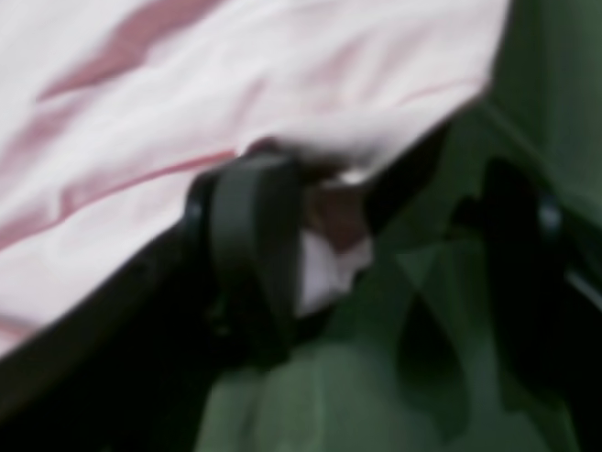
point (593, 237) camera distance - 74 millimetres
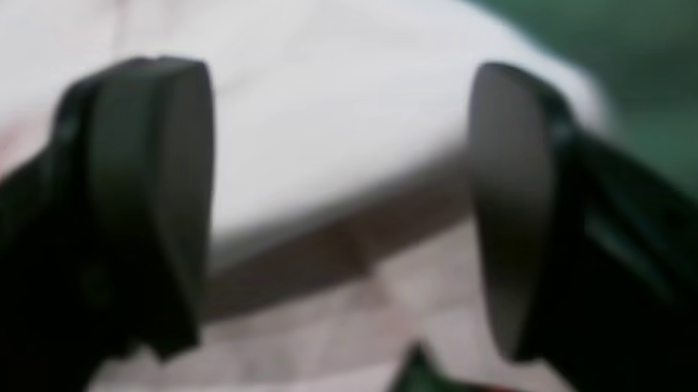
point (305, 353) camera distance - 214 millimetres
